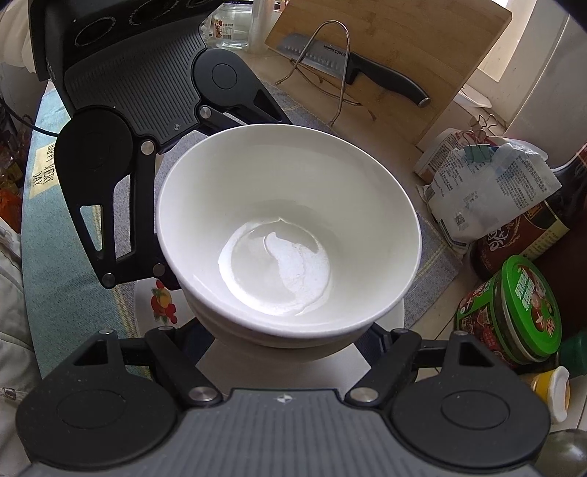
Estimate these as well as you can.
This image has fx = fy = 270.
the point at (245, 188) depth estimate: 0.13 meters
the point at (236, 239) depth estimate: 0.13 meters
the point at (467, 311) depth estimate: 0.21 meters
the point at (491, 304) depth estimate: 0.18 meters
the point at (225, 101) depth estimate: 0.14 meters
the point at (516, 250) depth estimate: 0.20 meters
